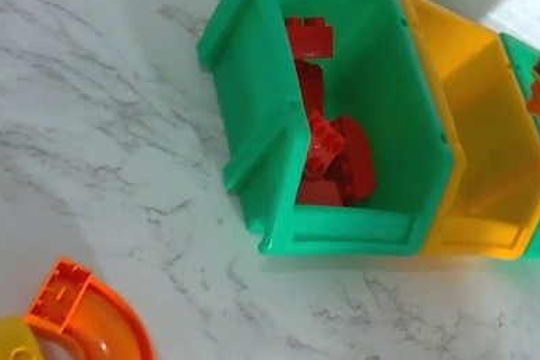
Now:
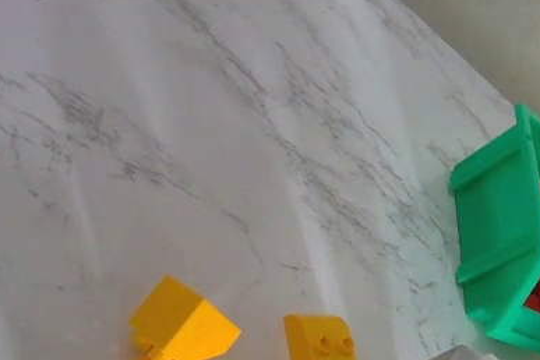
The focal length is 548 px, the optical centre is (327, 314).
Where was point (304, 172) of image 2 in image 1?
out of view
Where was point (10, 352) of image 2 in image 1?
out of view
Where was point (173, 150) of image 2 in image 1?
out of view
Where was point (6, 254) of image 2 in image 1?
out of view
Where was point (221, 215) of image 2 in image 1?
out of view
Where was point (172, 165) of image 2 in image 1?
out of view
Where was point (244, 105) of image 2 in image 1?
out of view
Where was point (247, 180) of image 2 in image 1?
out of view
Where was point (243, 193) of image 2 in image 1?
out of view
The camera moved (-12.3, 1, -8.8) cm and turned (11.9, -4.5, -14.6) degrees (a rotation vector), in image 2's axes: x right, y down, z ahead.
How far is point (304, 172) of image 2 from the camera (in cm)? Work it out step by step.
Same point in image 1: out of view, so can't triangulate
Depth ≈ 36.5 cm
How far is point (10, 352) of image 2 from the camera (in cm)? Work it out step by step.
Same point in image 1: out of view, so can't triangulate
Depth ≈ 22.1 cm
